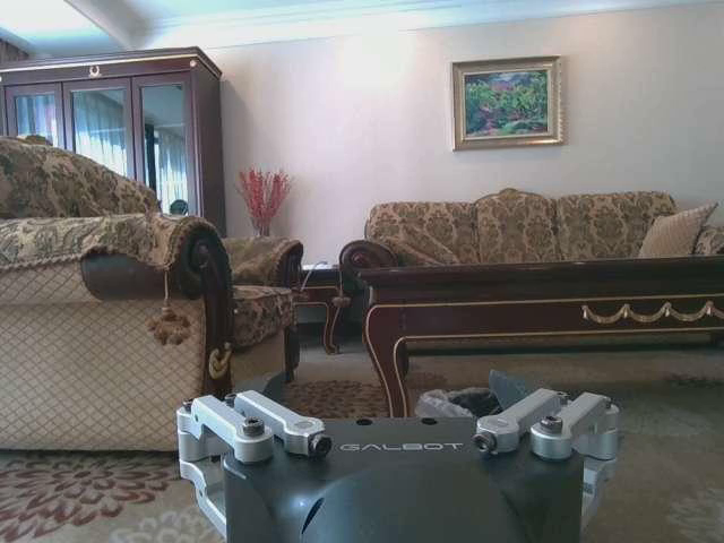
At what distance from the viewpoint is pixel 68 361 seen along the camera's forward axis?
1158mm

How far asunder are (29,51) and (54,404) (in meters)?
3.551

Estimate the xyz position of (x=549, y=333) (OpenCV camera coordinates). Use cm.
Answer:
(51.1, 15.4, 122.7)

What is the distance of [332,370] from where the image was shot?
7.163 feet

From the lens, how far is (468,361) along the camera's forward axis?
228.9 cm

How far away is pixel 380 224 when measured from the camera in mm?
3035

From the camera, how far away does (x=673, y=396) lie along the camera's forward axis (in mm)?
1592

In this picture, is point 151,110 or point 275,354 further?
point 151,110

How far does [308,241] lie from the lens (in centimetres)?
338.8

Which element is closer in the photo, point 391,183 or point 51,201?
point 51,201

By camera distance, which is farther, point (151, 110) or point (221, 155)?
point (221, 155)

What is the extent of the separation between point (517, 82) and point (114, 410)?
3240mm

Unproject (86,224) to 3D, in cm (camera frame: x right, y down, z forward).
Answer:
(-65.9, -12.6, 104.9)

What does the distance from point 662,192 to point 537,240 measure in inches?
34.47

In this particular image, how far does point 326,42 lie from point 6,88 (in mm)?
2310

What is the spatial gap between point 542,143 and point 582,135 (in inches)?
11.43

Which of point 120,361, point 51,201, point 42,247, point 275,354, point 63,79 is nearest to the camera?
point 42,247

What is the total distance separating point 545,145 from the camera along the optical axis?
3.225 metres

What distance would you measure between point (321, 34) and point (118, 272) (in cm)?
295.9

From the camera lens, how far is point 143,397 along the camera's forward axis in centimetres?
114.9

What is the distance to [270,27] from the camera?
3365 millimetres

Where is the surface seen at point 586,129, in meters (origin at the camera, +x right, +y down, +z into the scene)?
(1.605, -1.069, 3.194)

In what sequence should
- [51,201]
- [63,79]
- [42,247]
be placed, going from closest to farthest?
[42,247] → [51,201] → [63,79]
